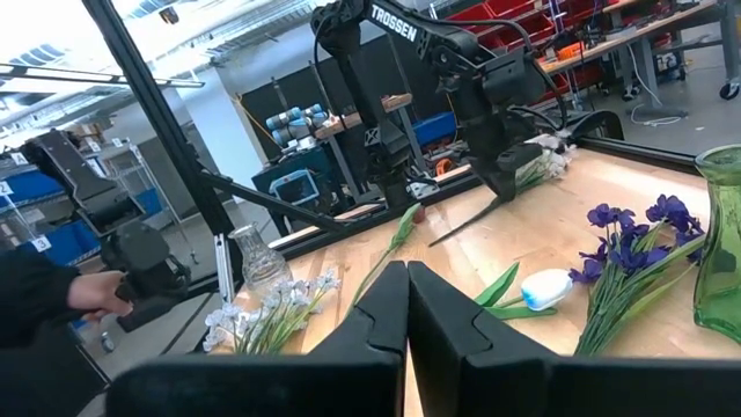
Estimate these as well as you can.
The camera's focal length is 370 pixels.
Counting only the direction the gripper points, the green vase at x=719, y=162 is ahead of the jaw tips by 13.1 cm.
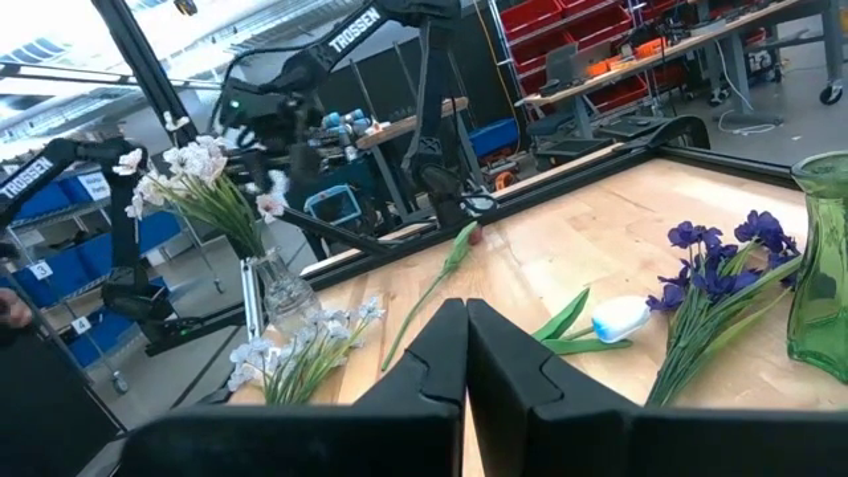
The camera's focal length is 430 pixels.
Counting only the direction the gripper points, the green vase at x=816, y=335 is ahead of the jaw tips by 12.4 cm.
